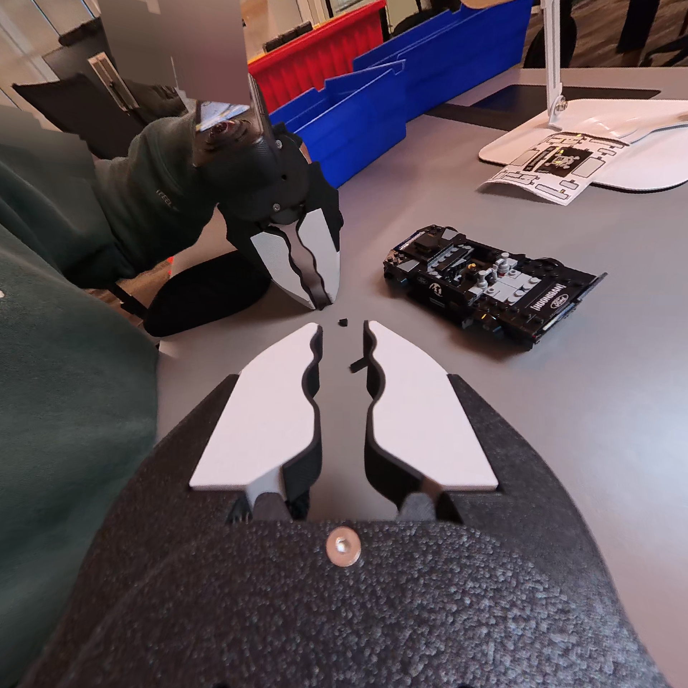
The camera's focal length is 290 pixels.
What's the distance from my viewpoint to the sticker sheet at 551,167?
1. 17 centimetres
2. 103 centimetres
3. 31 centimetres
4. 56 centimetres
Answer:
3.
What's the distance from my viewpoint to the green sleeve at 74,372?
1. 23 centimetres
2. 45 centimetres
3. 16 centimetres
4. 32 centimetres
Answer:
1.
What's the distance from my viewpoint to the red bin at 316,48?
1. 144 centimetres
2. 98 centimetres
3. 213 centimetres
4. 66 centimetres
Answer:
4.
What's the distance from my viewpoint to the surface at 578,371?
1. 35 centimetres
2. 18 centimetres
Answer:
2.
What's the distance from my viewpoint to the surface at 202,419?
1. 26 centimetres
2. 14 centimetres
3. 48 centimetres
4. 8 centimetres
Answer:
4.
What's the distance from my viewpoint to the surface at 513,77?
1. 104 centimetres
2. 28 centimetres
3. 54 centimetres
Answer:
3.
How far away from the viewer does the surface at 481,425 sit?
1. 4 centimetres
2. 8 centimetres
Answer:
2.
